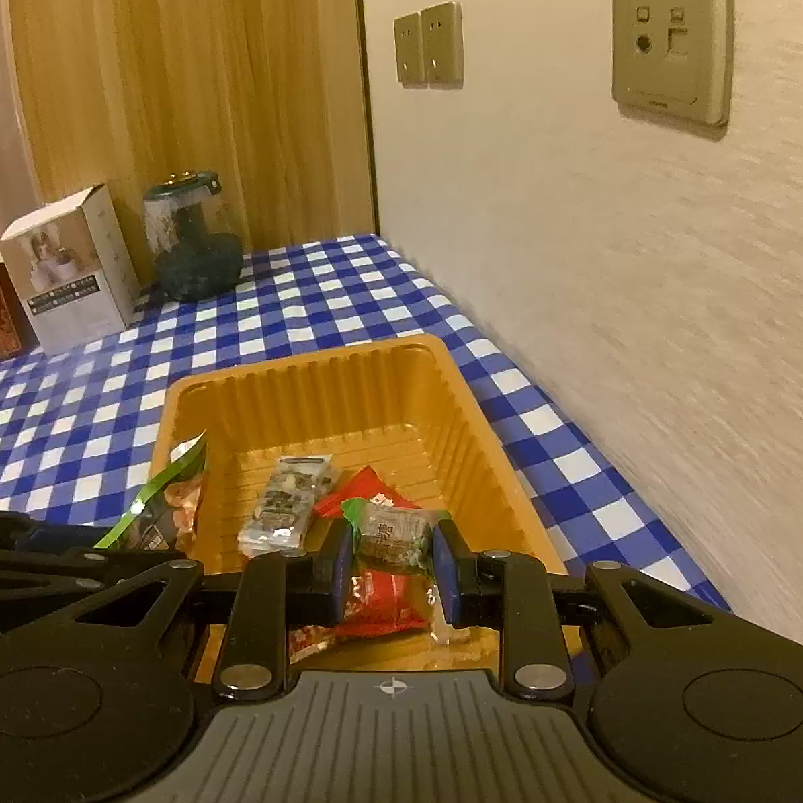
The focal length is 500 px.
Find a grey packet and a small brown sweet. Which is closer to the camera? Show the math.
Grey packet: at (287, 502), depth ~ 31.6 cm
Small brown sweet: at (394, 539), depth ~ 14.1 cm
Depths: 14.1 < 31.6
Answer: small brown sweet
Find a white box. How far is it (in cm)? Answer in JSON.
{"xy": [72, 277], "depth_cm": 52.2}
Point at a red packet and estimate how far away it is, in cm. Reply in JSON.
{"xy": [388, 609], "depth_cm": 24.9}
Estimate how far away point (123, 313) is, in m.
0.591
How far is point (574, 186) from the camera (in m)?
0.306
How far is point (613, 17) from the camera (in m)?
0.201
